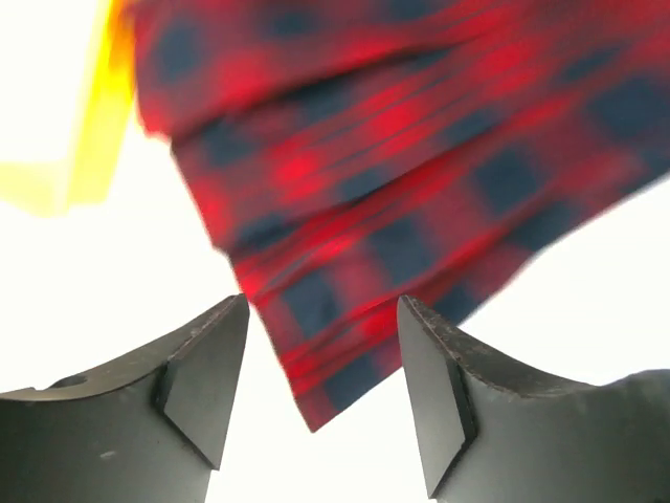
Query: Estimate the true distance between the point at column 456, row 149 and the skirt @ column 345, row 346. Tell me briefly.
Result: Close to 16.8 cm.
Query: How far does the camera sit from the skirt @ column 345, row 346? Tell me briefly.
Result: Somewhere near 31.9 cm.
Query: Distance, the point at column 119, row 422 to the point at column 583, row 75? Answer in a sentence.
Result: The distance is about 31.8 cm.
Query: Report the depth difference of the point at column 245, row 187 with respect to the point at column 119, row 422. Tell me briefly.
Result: Just about 24.7 cm.
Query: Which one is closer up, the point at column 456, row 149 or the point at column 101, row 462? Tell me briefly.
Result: Should be the point at column 101, row 462.
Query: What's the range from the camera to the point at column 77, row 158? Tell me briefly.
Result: 33.4 cm, roughly.
